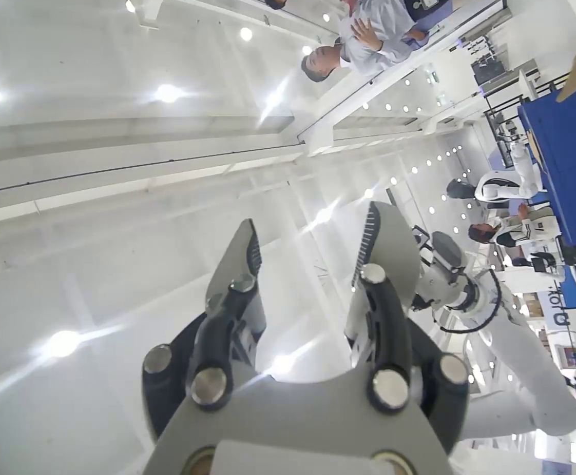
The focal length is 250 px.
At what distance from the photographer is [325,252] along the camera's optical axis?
469.5cm

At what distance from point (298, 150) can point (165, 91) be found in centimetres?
256.9

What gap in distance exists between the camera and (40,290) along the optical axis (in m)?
3.190

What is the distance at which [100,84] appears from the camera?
3178 mm

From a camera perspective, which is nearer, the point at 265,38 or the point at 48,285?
the point at 48,285

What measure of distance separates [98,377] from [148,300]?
1103 millimetres

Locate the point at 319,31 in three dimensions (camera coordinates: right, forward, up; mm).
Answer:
(699, 4723, 4337)

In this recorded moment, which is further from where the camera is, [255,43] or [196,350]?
[255,43]

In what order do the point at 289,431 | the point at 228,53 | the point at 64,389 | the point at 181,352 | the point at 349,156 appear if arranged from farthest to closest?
the point at 349,156, the point at 228,53, the point at 64,389, the point at 181,352, the point at 289,431

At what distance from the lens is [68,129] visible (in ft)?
10.441

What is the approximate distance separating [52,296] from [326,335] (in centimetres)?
403.3

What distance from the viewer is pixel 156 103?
365.6 centimetres

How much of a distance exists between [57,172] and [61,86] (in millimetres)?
1126

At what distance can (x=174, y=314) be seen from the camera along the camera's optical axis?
146.29 inches

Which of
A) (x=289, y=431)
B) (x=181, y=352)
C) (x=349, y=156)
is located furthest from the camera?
(x=349, y=156)

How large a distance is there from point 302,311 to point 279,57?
192.02 inches

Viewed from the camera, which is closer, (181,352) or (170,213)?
(181,352)

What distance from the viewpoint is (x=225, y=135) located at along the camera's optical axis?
4587 millimetres

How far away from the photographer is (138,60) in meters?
3.334

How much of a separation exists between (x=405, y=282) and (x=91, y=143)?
463.2 cm

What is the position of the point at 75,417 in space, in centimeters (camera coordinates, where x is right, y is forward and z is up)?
(-265.1, 303.3, -225.6)

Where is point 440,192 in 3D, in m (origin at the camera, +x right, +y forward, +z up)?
(4.070, 6.201, 1.188)

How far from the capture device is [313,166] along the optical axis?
5237mm
